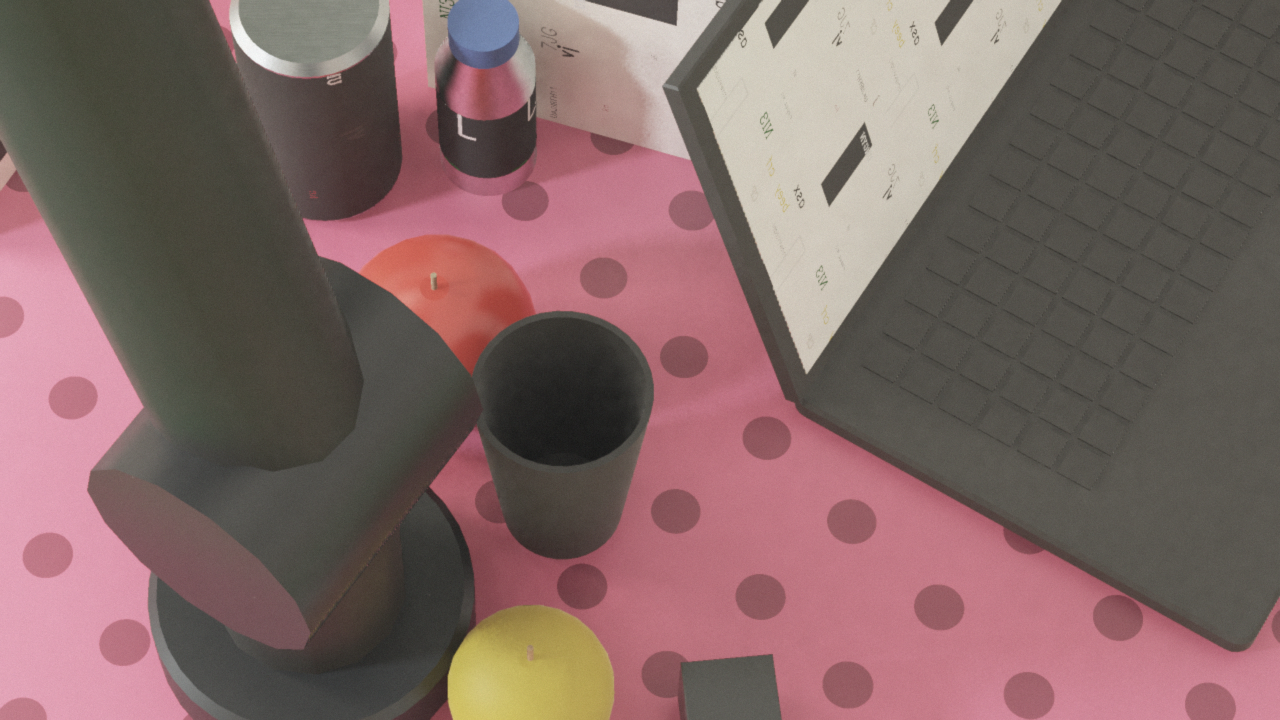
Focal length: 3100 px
Query: For this image, determine the depth of the laptop at pixel (1023, 263). I need it in meters. Return JSON.
Result: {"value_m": 1.35}
Query: Estimate the camera's range to the can at pixel (324, 97). I need it in meters. Return JSON.
Result: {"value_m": 1.28}
Query: Let me know the depth of the spot at (576, 499). I need it in meters. Return JSON.
Result: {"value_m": 1.23}
Query: Give me the depth of the bottle at pixel (486, 99). I need it in meters. Return JSON.
Result: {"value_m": 1.31}
Query: I want to know how far the cup at pixel (563, 418) is from the camera. I need it in meters. Return JSON.
Result: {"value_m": 1.29}
